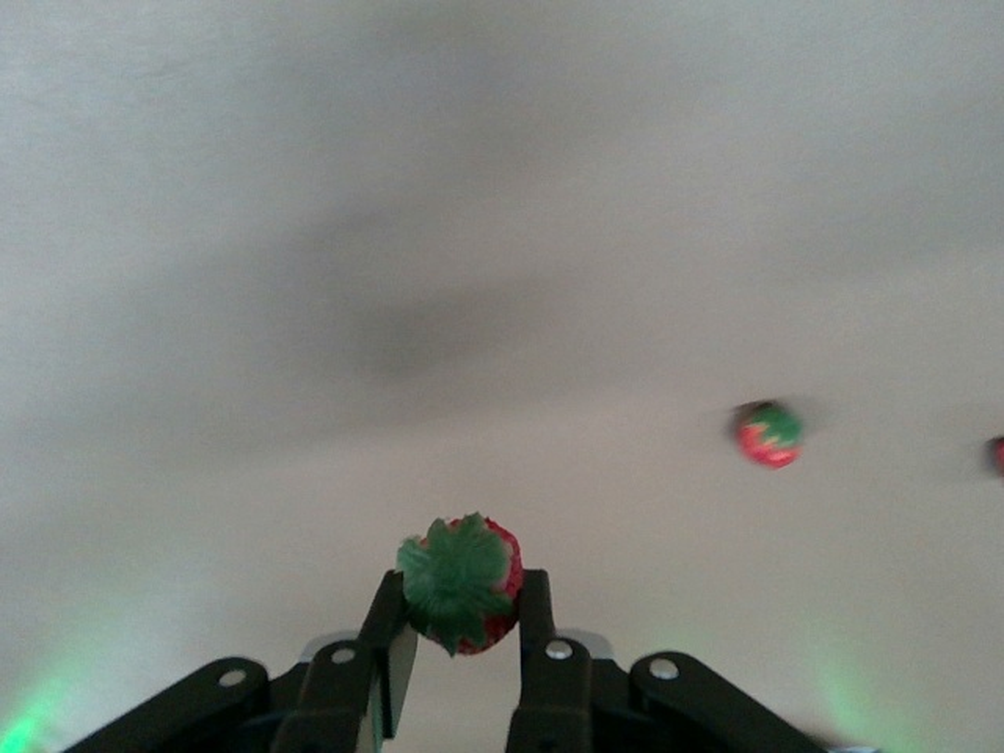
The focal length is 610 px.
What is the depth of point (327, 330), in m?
0.325
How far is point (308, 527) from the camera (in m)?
0.431
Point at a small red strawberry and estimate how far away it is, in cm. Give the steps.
Pixel: (458, 585)
Edges: (447, 521), (482, 650)
Size in pixels = √((482 - 447)² + (650 - 521)²) = 134 px
Physical size ≈ 3.1 cm
Depth = focal length × physical size / size in pixels = 610 × 3.1 / 134 = 14.1 cm
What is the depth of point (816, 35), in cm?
22.1
